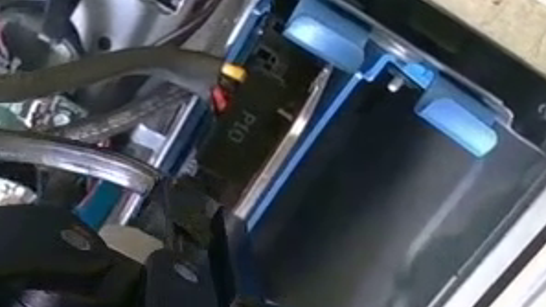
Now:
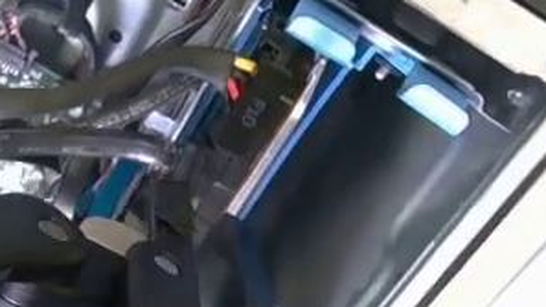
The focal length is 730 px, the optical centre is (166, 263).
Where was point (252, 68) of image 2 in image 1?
[241, 76]
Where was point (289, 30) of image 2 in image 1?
[287, 33]
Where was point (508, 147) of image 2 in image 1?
[543, 170]
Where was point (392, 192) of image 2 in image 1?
[404, 214]
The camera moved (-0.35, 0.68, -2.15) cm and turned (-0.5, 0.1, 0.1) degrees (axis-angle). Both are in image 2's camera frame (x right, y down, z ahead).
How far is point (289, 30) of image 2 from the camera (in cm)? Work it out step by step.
Same point in image 1: (287, 33)
Lens distortion: small
Corrected for the turn = (287, 33) rotated by (0.5, -0.1, -0.1) degrees = (286, 26)
Shift in y = 26 − 30 = -4 px, too small to triangulate
Depth by eye ≈ 16.3 cm
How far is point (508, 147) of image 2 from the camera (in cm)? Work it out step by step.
Same point in image 1: (543, 170)
Lens distortion: small
Corrected for the turn = (543, 170) rotated by (0.5, -0.1, -0.1) degrees = (542, 163)
Shift in x = 542 − 508 = 34 px
Pixels from centre = 542 − 166 = 376 px
Depth = (focal length × move right − pixels from centre × move ahead) / shift = (730 × (-0.35) − 376 × (-2.15)) / 34 = (-255.5 − (-808.4)) / 34 = 552.9 / 34 = 16.3 cm
